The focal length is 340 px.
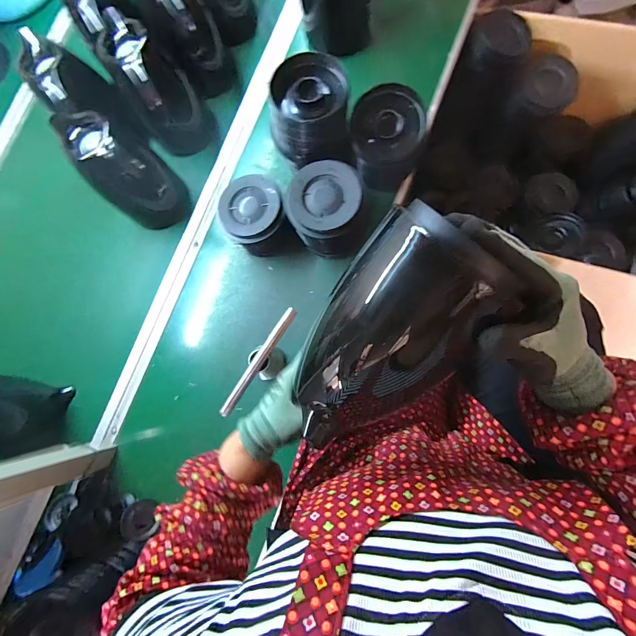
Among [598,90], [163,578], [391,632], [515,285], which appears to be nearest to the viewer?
[391,632]

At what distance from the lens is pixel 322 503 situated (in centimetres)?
30.3

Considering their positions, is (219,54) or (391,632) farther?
(219,54)

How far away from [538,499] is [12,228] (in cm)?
98.4

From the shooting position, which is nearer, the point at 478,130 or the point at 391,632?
the point at 391,632

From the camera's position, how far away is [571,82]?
0.71 meters

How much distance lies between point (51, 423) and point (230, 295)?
0.44 metres

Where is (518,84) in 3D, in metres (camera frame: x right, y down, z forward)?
(0.421, -0.491, 0.725)

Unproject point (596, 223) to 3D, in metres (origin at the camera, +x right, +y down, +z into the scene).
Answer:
(0.653, -0.221, 0.808)

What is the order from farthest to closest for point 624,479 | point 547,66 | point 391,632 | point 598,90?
1. point 598,90
2. point 547,66
3. point 624,479
4. point 391,632

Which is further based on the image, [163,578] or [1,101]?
[1,101]

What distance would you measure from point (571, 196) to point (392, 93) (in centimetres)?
56.1

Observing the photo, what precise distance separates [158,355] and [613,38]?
112.8 cm

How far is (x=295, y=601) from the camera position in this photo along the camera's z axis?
0.22 metres

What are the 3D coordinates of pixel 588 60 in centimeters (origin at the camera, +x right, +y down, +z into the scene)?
(60.2, -57.3, 76.7)

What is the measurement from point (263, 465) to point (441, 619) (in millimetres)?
238

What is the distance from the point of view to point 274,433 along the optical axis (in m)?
0.38

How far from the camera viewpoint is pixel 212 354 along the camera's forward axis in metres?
0.64

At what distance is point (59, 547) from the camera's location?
0.59 meters

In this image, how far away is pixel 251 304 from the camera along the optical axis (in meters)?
0.65

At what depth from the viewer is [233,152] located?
69.2cm

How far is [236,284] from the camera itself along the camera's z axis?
65.8 centimetres

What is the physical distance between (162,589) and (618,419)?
0.42m
